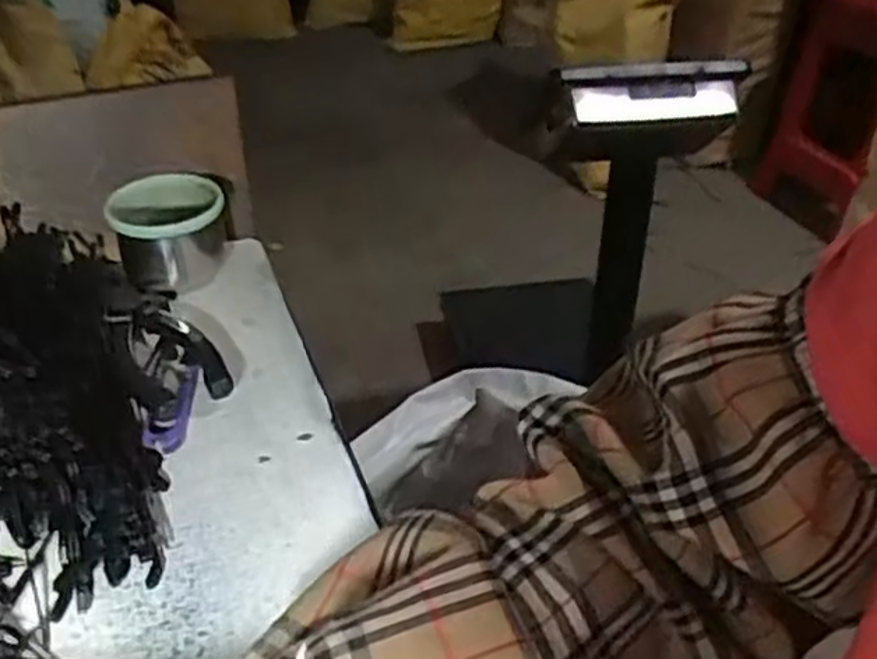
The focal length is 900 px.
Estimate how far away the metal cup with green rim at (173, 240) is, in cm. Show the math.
Endpoints: (105, 220), (226, 220)
Real span ≈ 7.6 cm
Apparent span = 226 - 105 = 121 px
Depth = focal length * real span / apparent span = 900 * 7.6 / 121 = 56.5 cm
